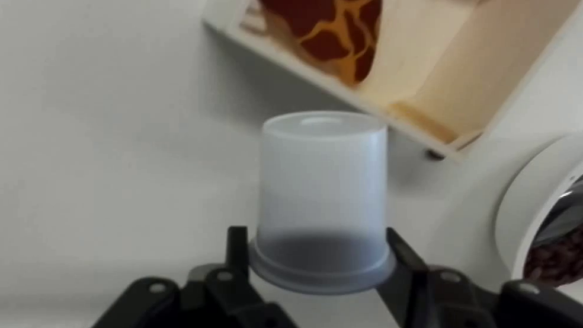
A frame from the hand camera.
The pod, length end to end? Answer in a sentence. My estimate is 0.064 metres.
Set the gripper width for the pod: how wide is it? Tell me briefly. Probably around 0.043 metres.
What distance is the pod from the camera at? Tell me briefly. Approximately 0.137 metres.
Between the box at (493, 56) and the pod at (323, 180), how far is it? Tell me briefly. Around 0.133 metres.
